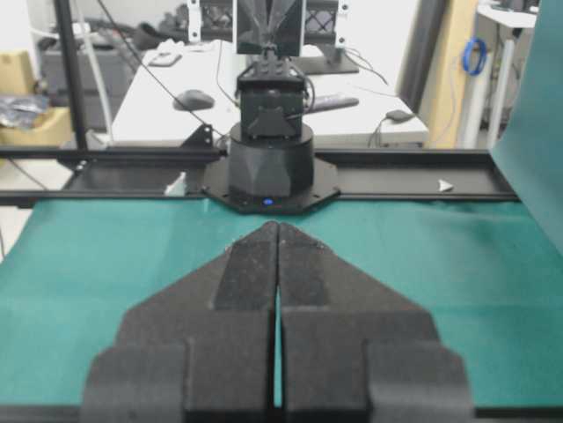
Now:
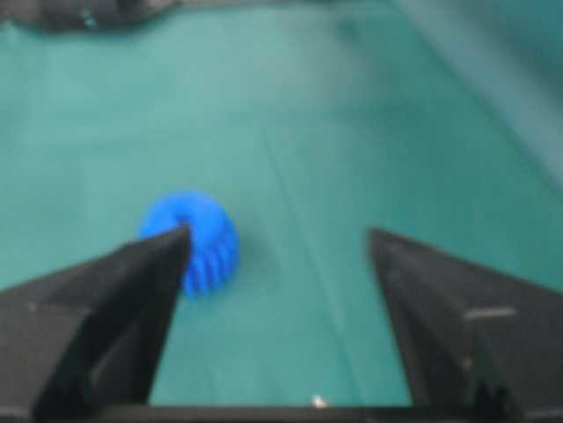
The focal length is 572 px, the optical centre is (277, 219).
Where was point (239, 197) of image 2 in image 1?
hidden
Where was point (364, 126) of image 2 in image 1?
[495, 320]
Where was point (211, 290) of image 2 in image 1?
out of view
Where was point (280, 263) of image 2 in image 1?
out of view
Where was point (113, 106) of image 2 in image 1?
hidden
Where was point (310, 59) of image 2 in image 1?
[449, 254]
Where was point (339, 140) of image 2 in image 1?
[473, 330]
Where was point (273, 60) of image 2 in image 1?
[416, 250]
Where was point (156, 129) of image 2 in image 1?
hidden
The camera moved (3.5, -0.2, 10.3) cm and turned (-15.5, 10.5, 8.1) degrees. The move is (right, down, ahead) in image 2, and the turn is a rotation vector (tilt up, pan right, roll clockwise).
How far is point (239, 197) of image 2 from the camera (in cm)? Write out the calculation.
Match in image 1: hidden, so can't triangulate
Depth ≈ 44.8 cm
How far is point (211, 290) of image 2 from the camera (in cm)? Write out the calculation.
Match in image 1: out of view, so can't triangulate
Depth ≈ 38.1 cm
